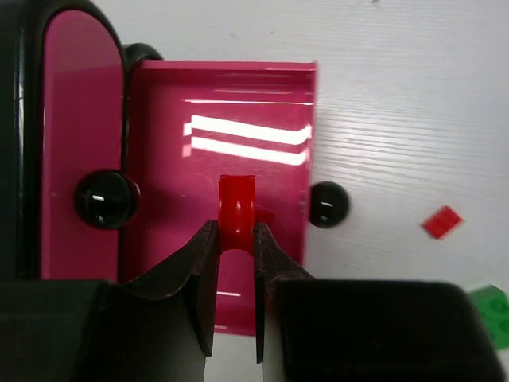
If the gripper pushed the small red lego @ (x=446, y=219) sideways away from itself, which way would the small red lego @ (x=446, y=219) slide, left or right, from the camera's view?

right

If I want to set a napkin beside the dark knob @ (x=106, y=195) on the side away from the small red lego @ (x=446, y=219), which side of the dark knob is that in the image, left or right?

left

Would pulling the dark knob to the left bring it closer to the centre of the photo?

no

